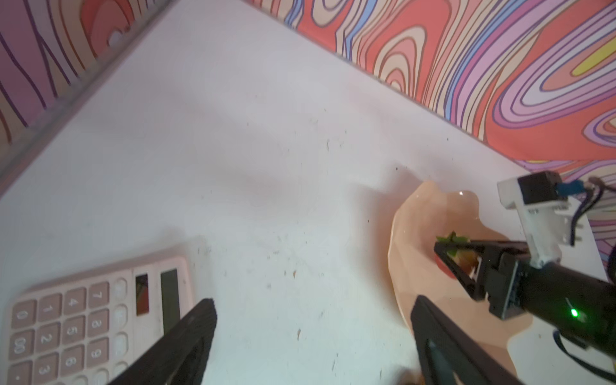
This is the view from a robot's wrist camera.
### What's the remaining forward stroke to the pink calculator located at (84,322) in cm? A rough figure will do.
6 cm

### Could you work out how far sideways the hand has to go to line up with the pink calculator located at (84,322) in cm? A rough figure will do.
Left by 19 cm

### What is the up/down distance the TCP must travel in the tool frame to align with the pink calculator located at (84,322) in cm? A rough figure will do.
Down by 9 cm

